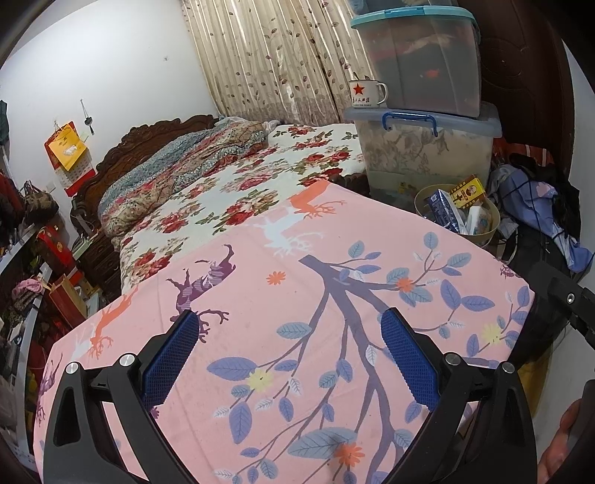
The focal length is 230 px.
1. What is the distance between the camera and pixel (x=193, y=182), in cm? Round it. Write numbers in words.
One hundred thirty-four centimetres
2. Give the pixel coordinates of an enamel mug. It may not be in the frame, in which case answer "skip".
(x=366, y=95)
3. Could you estimate how far the flowered bed at pixel (x=231, y=194) is from the camera, in cm? Round it. Write numbers in words. It may not be in the frame, in which case answer "skip".
Ninety-eight centimetres
4. Looking at this photo, what's the depth of pixel (x=244, y=399), in cm? Round it. Write numbers in words.
Twenty-three centimetres
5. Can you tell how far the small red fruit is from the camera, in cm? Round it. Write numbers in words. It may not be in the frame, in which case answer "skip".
skip
